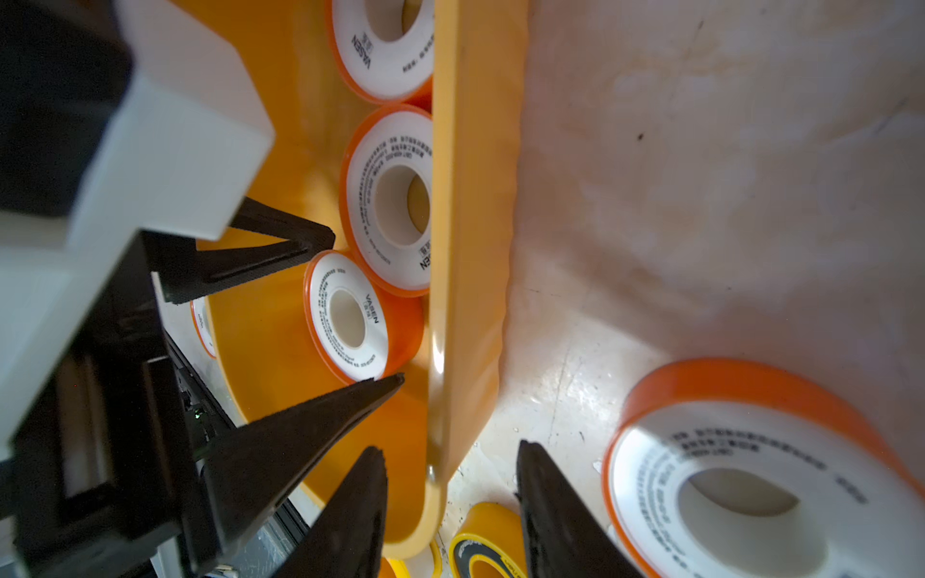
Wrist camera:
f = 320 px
end effector tip to the orange tape roll at pixel column 364, row 323 distance	9 cm
